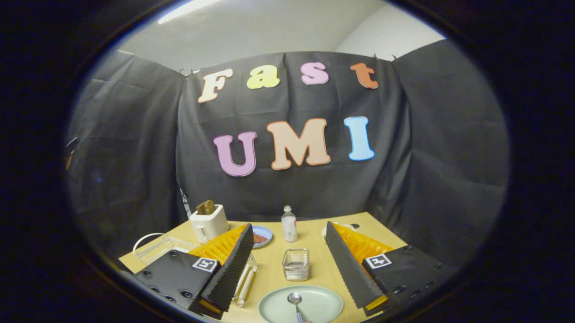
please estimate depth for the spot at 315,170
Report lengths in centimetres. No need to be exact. 91
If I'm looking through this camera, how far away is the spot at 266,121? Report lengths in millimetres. 939
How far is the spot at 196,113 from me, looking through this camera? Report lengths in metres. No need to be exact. 0.98
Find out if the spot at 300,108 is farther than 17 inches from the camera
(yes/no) yes
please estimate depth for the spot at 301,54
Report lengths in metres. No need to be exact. 0.94
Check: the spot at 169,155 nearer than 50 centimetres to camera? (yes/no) no
